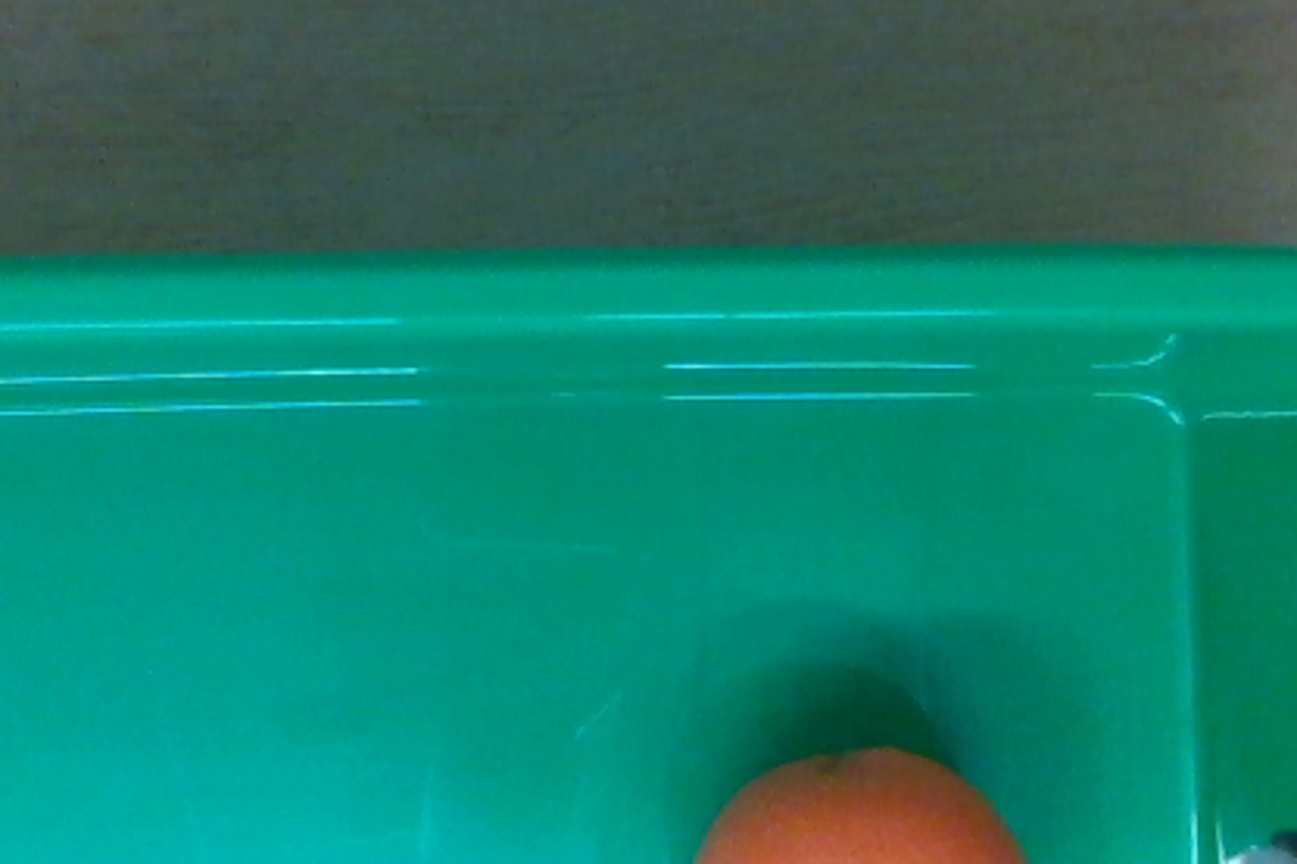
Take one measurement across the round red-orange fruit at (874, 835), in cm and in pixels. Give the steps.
Physical span ≈ 6.0 cm
Opposite edges: (706, 835), (1011, 835)
Span in the image = 1011 - 706 = 305 px
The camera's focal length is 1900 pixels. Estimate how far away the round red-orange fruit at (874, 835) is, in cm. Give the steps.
Depth = focal length * physical span / span in the image = 1900 * 6.0 / 305 = 37.4 cm
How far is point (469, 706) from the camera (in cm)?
41.6
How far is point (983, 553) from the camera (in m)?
0.421
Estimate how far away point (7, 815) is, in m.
0.410
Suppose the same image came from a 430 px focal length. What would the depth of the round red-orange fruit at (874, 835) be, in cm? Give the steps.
Depth = focal length * physical span / span in the image = 430 * 6.0 / 305 = 8.5 cm
